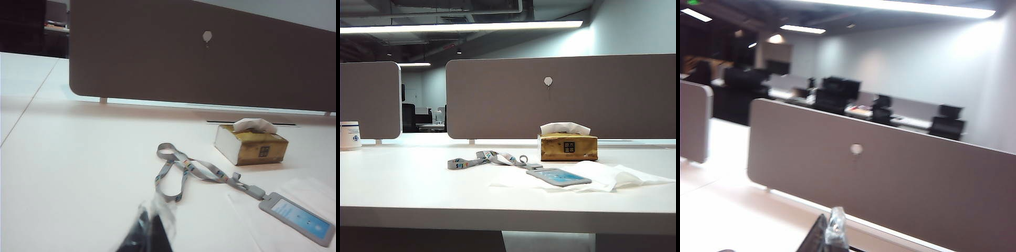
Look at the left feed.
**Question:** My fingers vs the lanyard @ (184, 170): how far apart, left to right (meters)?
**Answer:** Right 0.029 meters.

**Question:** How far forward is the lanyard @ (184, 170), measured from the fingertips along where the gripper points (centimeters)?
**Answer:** 30.5 centimeters.

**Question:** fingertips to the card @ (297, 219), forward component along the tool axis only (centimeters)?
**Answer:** 20.6 centimeters.

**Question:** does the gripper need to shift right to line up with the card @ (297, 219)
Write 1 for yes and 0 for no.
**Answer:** 1

